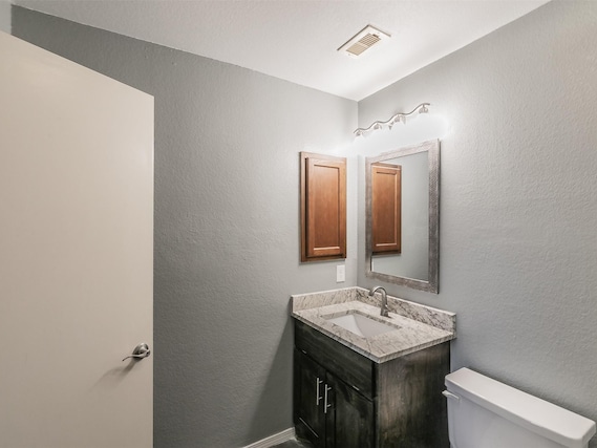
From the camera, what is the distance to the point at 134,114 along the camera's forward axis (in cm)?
129

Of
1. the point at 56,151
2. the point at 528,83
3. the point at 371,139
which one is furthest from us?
the point at 371,139

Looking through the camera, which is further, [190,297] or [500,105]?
[190,297]

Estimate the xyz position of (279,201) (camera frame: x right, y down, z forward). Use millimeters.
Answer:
(-125, -150, 2030)

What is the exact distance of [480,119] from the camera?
151 cm

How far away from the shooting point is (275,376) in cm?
203

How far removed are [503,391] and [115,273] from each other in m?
1.74

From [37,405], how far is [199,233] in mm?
983

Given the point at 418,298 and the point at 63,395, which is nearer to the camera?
the point at 63,395

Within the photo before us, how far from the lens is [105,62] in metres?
1.56

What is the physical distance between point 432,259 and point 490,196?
1.54 feet

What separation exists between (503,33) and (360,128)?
103 centimetres

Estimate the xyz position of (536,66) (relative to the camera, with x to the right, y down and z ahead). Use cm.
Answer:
(108, -71, 129)

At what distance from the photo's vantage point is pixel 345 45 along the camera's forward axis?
5.24 feet

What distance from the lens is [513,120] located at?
1.37 metres

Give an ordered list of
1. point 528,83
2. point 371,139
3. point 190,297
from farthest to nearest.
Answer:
point 371,139 → point 190,297 → point 528,83

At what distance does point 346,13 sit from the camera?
54.2 inches

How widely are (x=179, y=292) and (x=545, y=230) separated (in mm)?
1868

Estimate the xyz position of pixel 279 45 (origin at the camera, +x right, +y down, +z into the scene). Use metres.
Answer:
(-0.10, -0.99, 1.64)

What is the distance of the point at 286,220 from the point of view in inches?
81.1

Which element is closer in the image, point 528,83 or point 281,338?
point 528,83

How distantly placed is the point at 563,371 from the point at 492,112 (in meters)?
1.22

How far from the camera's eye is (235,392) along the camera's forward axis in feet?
6.22
